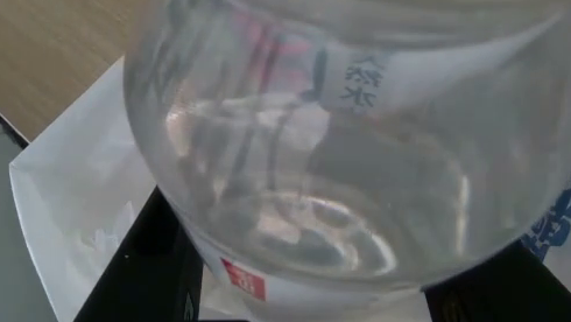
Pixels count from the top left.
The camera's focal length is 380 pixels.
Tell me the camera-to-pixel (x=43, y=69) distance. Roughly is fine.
Maybe 11 inches.

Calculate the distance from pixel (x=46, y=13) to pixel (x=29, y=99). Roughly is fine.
roughly 4 inches

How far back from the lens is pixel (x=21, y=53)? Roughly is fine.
Depth: 11 inches.

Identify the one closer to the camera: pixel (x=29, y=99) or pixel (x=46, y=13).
It looks like pixel (x=29, y=99) is nearer.

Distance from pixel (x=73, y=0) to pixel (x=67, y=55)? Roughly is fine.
About 3 inches, straight-line.

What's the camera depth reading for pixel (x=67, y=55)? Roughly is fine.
It's about 11 inches away.

